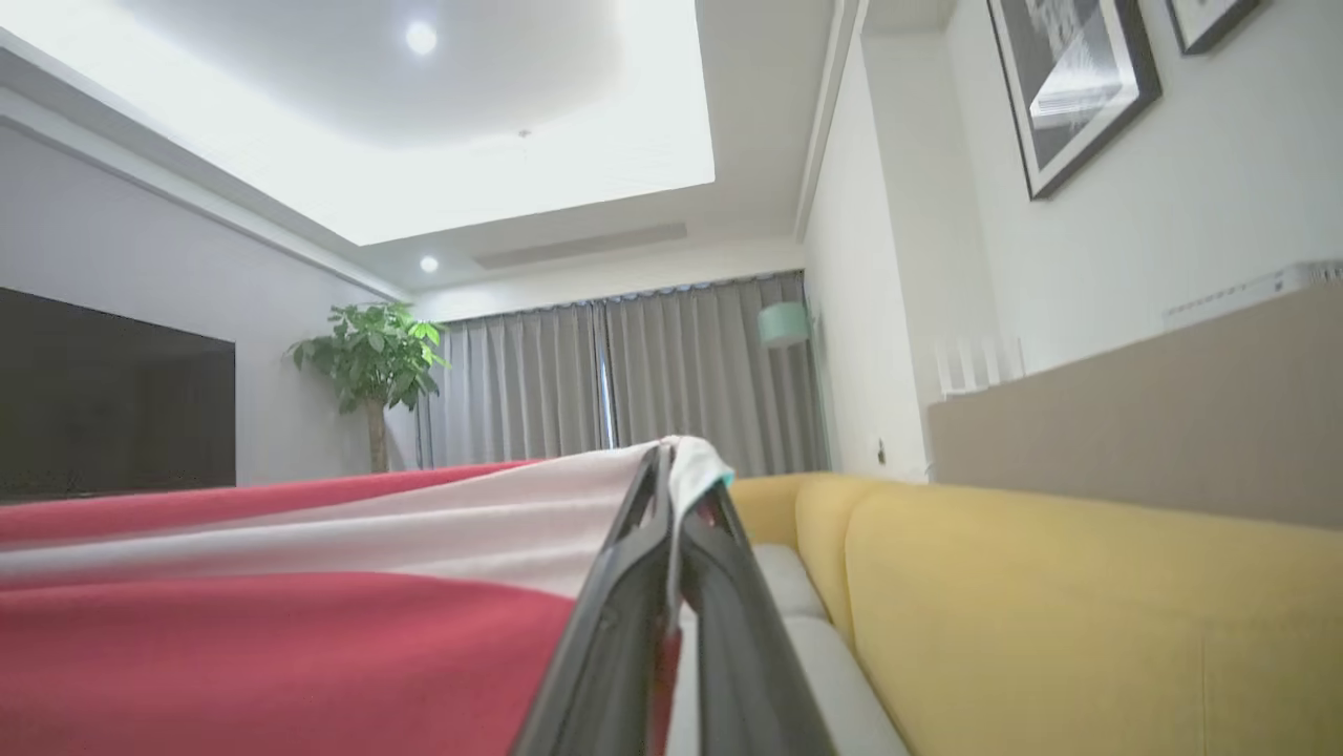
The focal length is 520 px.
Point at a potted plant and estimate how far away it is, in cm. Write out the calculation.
Pixel: (375, 358)
Endpoints: (339, 403), (437, 332)
Size in the image = √((437 − 339)² + (403 − 332)²) = 121 px
Actual size ≈ 75.1 cm
Depth = focal length × actual size / size in the image = 520 × 75.1 / 121 = 322.7 cm
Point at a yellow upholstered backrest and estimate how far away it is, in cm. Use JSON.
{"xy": [1079, 628], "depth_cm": 40.7}
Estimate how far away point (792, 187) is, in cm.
306.4
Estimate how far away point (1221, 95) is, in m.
0.769
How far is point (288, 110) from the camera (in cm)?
208.6
